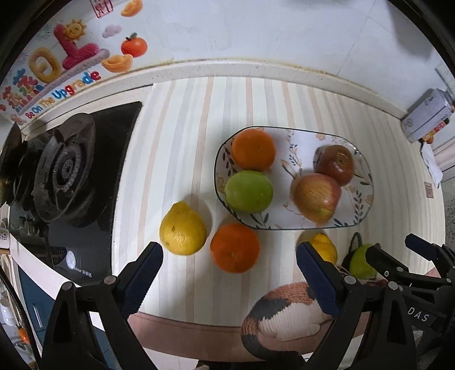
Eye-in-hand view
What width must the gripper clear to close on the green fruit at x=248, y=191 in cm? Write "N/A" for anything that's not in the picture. 6.0 centimetres
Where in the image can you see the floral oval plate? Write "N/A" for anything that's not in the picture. x=361, y=211
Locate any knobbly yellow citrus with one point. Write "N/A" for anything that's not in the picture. x=324, y=247
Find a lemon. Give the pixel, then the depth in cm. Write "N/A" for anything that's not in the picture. x=182, y=228, 19.3 centimetres
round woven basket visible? No
